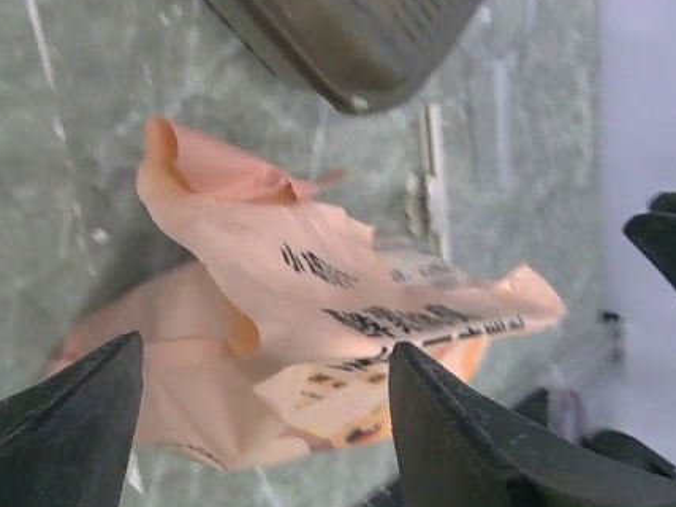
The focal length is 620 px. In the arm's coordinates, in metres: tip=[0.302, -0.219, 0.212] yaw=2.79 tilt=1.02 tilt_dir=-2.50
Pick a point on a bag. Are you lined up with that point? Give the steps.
Bag: at (271, 333)
Spot straight below the gripper: (7, 282)
Offset right in the image ≈ 0.026 m
Offset up in the image ≈ -0.003 m
Image right, in the arm's axes = (cos(yaw), sin(yaw)) = (cos(2.79), sin(2.79)) = (-0.939, 0.344)
Image up, in the arm's axes = (-sin(yaw), cos(yaw)) = (-0.344, -0.939)
Move = offset right × image right + offset up × image up = 0.026 × (-0.939, 0.344) + (-0.003) × (-0.344, -0.939) = (-0.023, 0.012) m
Goal = tip + move = (0.302, -0.219) + (-0.023, 0.012) = (0.279, -0.207) m
Distance to move = √((-0.023)² + 0.012²) = 0.026 m
Lined up (within 0.02 m)? 0.026 ≥ 0.02, so no
